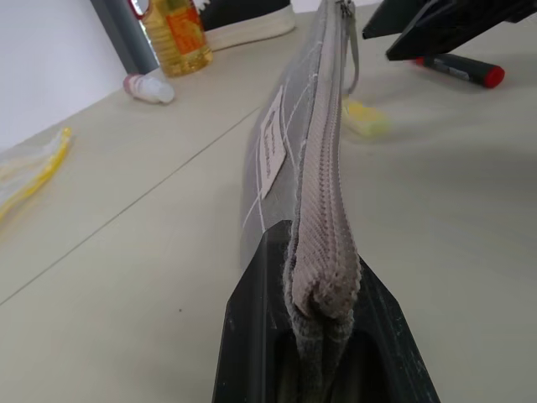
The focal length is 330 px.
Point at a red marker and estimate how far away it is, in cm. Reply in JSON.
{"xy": [457, 69], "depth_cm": 30.8}
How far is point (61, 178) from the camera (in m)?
0.383
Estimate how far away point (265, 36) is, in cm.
62.6
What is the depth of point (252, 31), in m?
0.624
